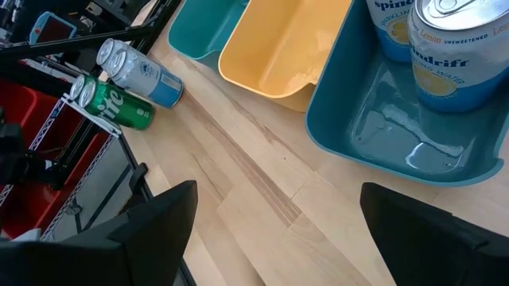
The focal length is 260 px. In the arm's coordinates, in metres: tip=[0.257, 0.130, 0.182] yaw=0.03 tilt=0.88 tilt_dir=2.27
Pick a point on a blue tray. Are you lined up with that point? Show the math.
Blue tray: pixel (371, 124)
Where the gripper would land if lowered vertically: (381, 207)
Gap right in the picture ≈ 0.001 m
Gap up in the picture ≈ 0.089 m
Picture right, in the arm's axes = (cos(yaw), sin(yaw)) = (cos(0.03), sin(0.03)) = (1.000, 0.030)
Picture up, in the arm's axes = (-sin(yaw), cos(yaw)) = (-0.030, 1.000)
Move = gap right × picture right + gap up × picture up = 0.001 × (1.000, 0.030) + 0.089 × (-0.030, 1.000) = (-0.002, 0.089) m
Target = tip + move = (0.257, 0.130) + (-0.002, 0.089) = (0.255, 0.219) m
Length of the move = √((-0.002)² + 0.089²) = 0.089 m
Lined up (within 0.02 m)? 0.089 ≥ 0.02, so no
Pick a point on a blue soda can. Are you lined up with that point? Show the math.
Blue soda can: pixel (135, 72)
Where the gripper would land if lowered vertically: (381, 207)
Gap right in the picture ≈ -0.323 m
Gap up in the picture ≈ 0.222 m
Picture right, in the arm's axes = (cos(yaw), sin(yaw)) = (cos(0.03), sin(0.03)) = (1.000, 0.030)
Picture up, in the arm's axes = (-sin(yaw), cos(yaw)) = (-0.030, 1.000)
Move = gap right × picture right + gap up × picture up = -0.323 × (1.000, 0.030) + 0.222 × (-0.030, 1.000) = (-0.330, 0.212) m
Target = tip + move = (0.257, 0.130) + (-0.330, 0.212) = (-0.073, 0.342) m
Length of the move = √((-0.330)² + 0.212²) = 0.392 m
Lined up (within 0.02 m)? 0.392 ≥ 0.02, so no
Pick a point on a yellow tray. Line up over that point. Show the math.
Yellow tray: pixel (276, 51)
Where the gripper would land if lowered vertically: (381, 207)
Gap right in the picture ≈ -0.116 m
Gap up in the picture ≈ 0.233 m
Picture right, in the arm's axes = (cos(yaw), sin(yaw)) = (cos(0.03), sin(0.03)) = (1.000, 0.030)
Picture up, in the arm's axes = (-sin(yaw), cos(yaw)) = (-0.030, 1.000)
Move = gap right × picture right + gap up × picture up = -0.116 × (1.000, 0.030) + 0.233 × (-0.030, 1.000) = (-0.123, 0.230) m
Target = tip + move = (0.257, 0.130) + (-0.123, 0.230) = (0.134, 0.360) m
Length of the move = √((-0.123)² + 0.230²) = 0.261 m
Lined up before moving (within 0.02 m)? 0.261 ≥ 0.02, so no
